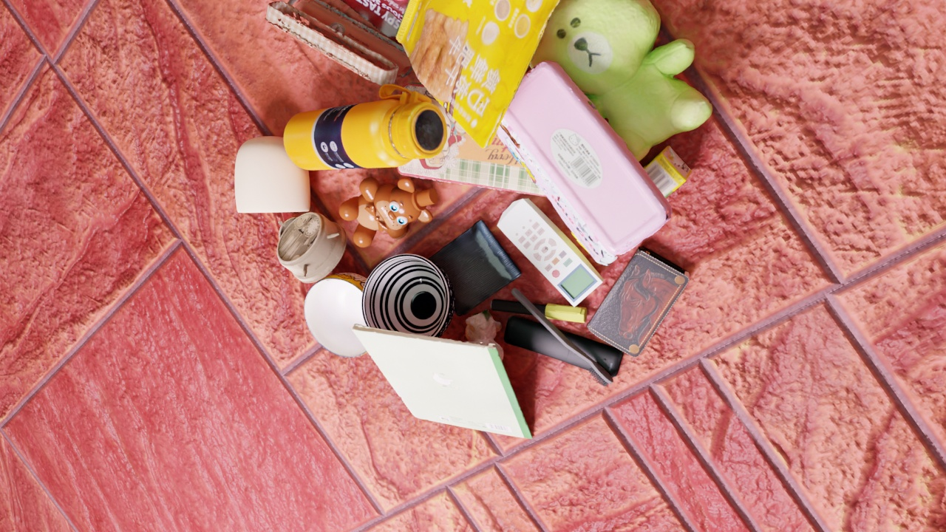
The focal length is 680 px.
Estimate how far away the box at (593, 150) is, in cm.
68.8
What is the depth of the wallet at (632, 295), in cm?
80.6
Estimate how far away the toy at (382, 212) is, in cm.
86.6
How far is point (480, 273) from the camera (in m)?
0.86
